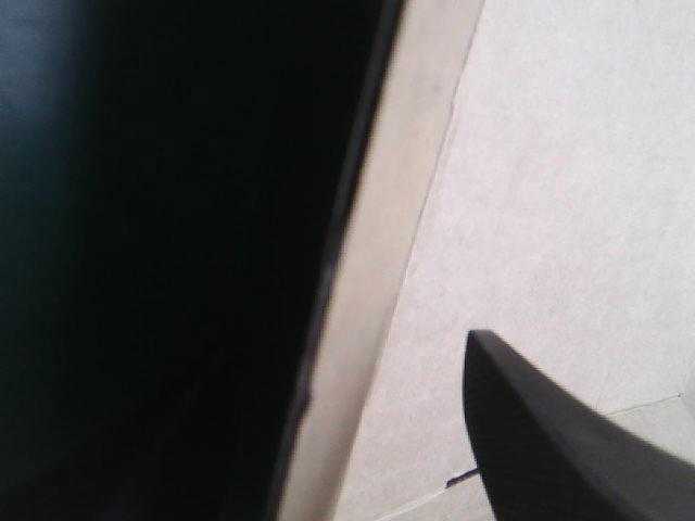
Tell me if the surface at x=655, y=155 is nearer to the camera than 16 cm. nope
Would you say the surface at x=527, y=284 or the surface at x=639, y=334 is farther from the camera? the surface at x=639, y=334
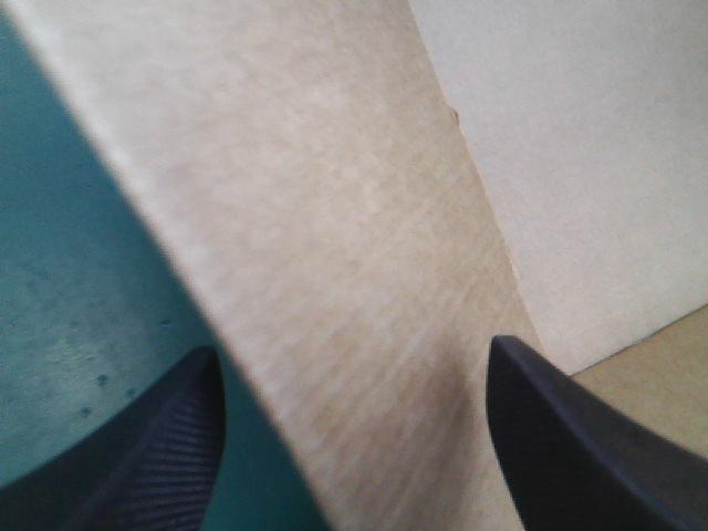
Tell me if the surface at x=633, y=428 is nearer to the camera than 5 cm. nope
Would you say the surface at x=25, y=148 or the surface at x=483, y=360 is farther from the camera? the surface at x=25, y=148
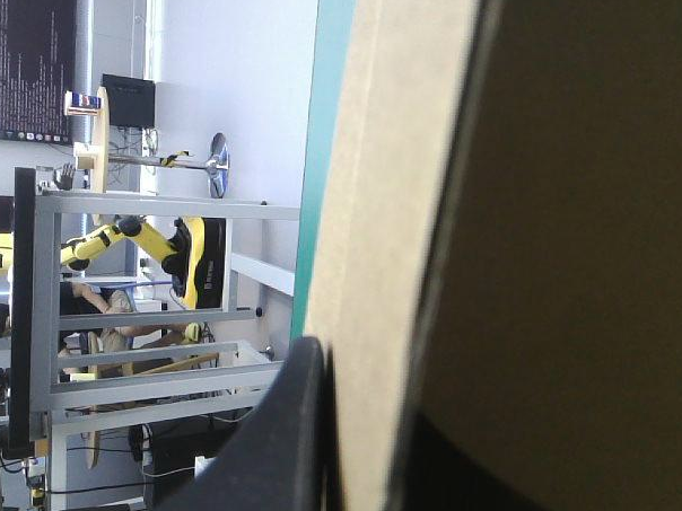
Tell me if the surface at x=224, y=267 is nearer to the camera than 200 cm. nope
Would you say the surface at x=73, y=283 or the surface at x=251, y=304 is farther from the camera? the surface at x=73, y=283
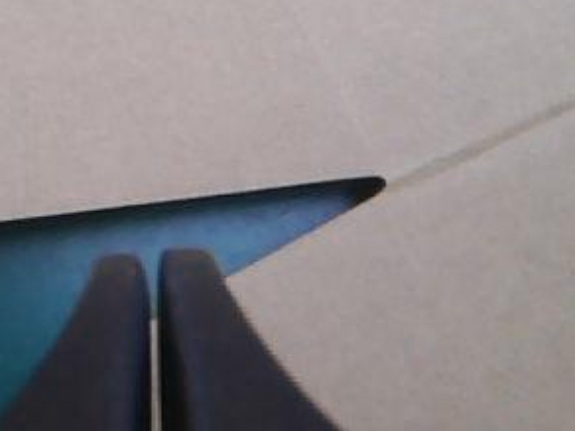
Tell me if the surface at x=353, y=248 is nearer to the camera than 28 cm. yep
